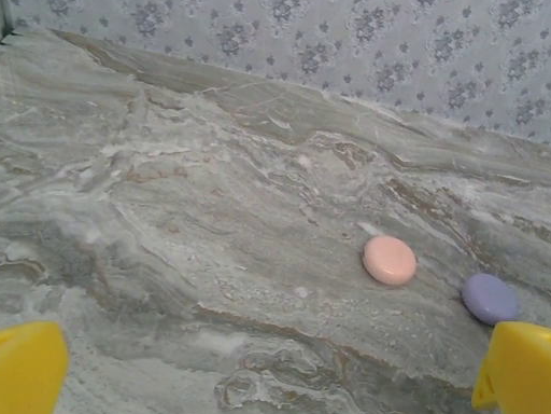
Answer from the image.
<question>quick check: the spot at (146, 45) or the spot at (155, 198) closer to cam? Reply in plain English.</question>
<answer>It looks like the spot at (155, 198) is nearer.</answer>
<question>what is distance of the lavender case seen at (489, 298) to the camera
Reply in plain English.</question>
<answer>Estimated at 378 mm.</answer>
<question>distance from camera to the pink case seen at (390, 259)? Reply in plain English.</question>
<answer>About 382 mm from the camera.</answer>
